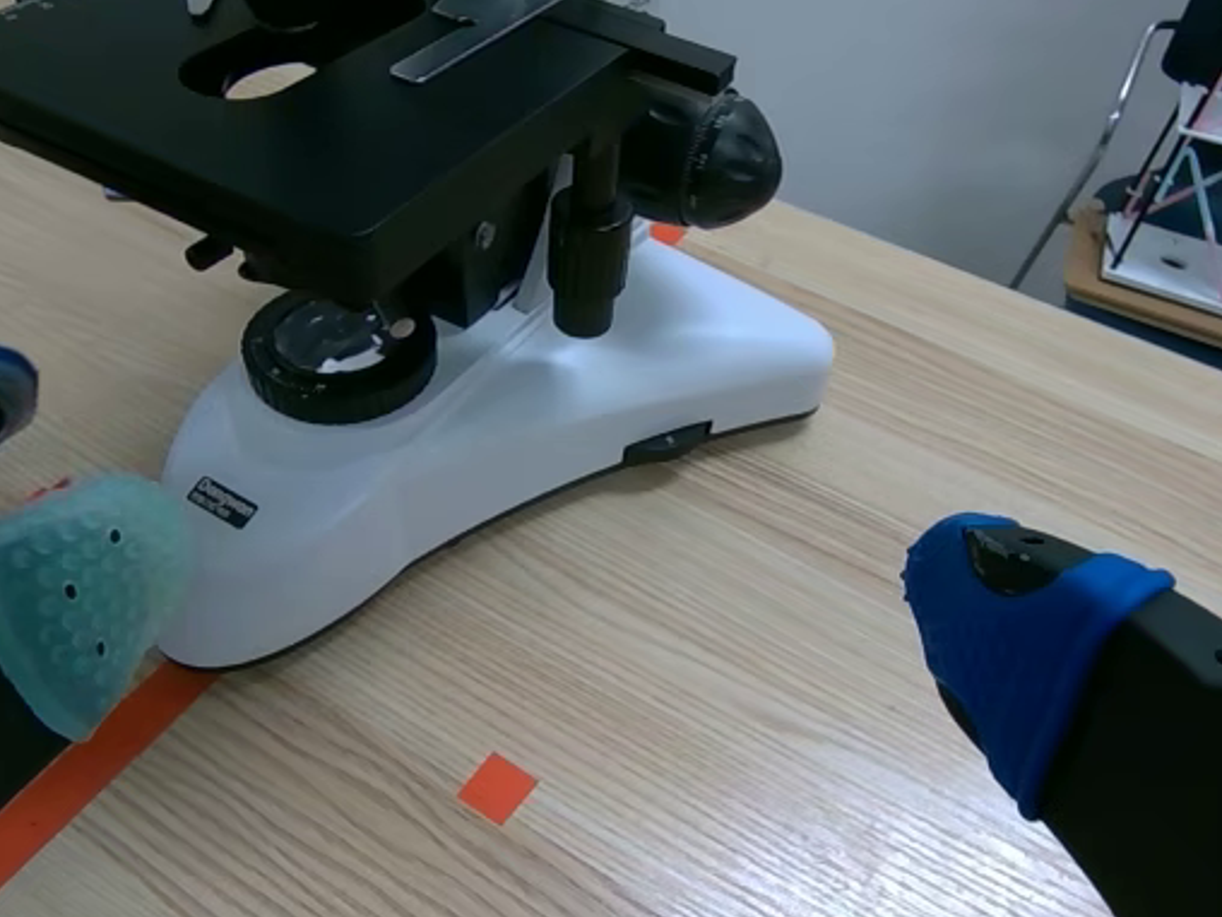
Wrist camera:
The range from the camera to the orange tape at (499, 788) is 31.1 cm.
